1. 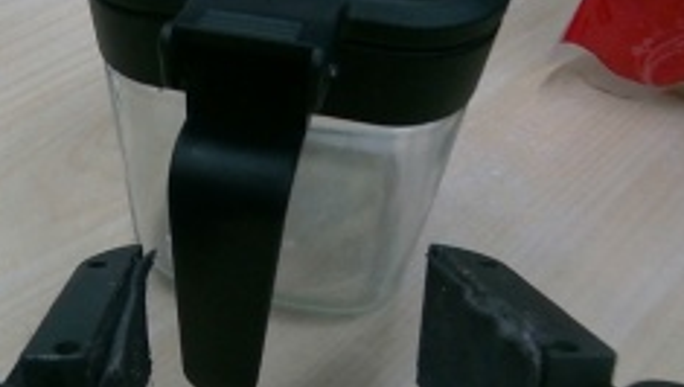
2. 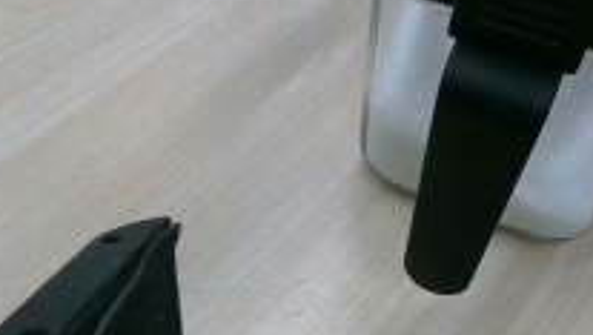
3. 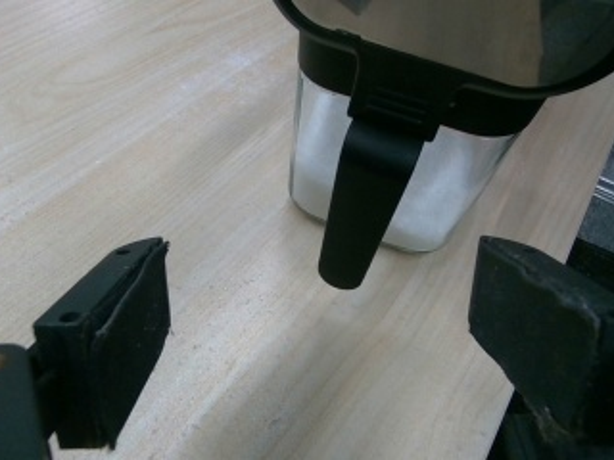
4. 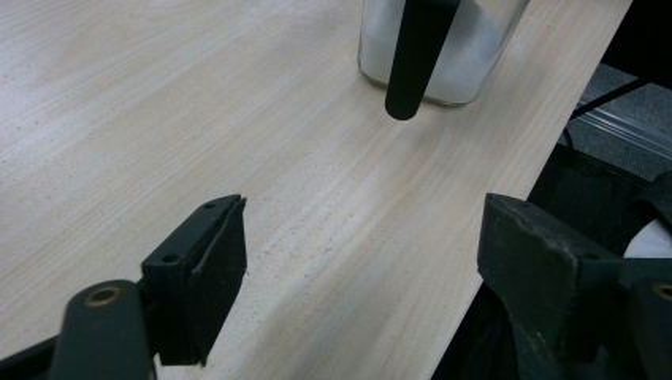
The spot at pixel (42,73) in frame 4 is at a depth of 0.191 m.
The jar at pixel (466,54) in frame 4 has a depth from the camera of 0.165 m.
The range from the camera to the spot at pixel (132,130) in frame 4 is 0.174 m.
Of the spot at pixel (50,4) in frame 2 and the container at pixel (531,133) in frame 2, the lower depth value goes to the container at pixel (531,133) in frame 2.
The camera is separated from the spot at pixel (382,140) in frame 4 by 0.178 m.
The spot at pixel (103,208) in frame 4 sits 0.151 m from the camera.
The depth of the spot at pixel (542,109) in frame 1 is 0.233 m.
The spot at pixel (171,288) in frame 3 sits 0.157 m from the camera.
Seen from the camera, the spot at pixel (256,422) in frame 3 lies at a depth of 0.133 m.
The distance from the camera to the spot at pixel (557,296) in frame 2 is 0.158 m.
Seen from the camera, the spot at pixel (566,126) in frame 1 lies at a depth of 0.228 m.
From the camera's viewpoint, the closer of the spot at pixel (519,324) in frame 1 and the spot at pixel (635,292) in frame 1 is the spot at pixel (519,324) in frame 1.
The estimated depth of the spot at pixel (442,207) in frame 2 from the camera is 0.116 m.
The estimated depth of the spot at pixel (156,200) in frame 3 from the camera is 0.180 m.
